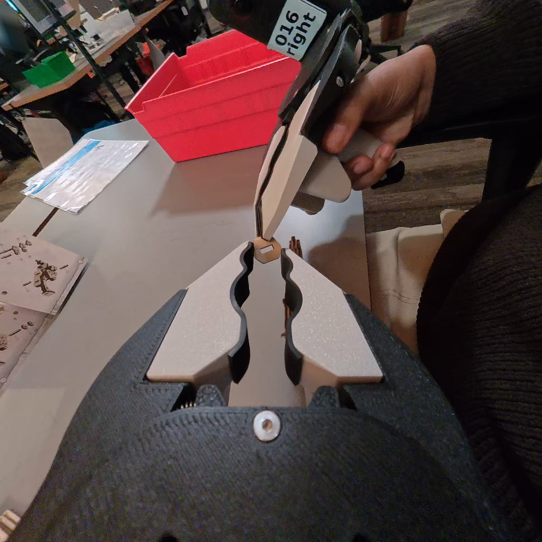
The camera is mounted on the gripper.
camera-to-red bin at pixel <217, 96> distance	31 cm
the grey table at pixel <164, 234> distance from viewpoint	33 cm
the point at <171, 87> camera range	43 cm
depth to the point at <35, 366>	27 cm
